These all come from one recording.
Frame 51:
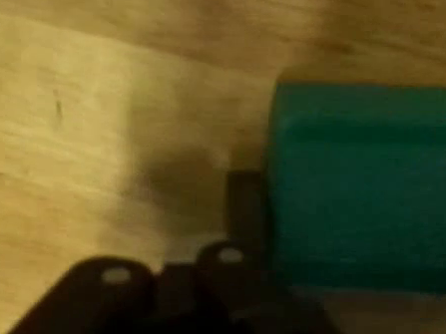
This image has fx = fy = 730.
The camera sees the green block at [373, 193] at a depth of 5.6 inches.
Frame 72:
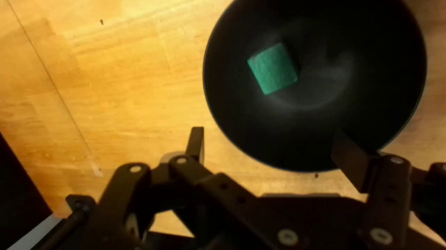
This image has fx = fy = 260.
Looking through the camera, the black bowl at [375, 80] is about 9.3 inches away.
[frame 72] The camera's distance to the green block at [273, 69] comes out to 10.4 inches.
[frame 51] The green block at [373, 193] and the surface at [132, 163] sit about 2.5 inches from each other.
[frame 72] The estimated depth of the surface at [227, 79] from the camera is 10.8 inches.
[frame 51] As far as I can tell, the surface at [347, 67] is 6.5 inches from the camera.
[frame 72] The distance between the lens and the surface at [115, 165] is 18.3 inches.
